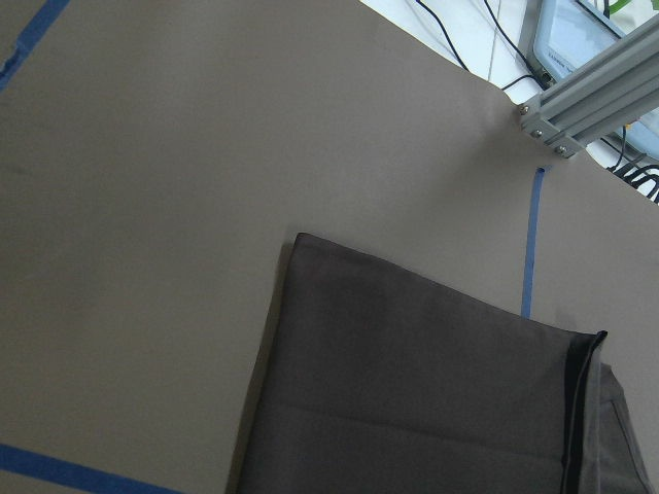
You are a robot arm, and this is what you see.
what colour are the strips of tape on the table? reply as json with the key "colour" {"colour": "blue"}
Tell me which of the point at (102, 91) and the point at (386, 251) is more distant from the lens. That would be the point at (386, 251).
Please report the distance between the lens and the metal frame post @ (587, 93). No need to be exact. 16 in, roughly.
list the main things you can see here dark folded cloth, table, tape strips, metal bar, cables
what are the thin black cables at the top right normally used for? they're normally used to carry power or data between devices.
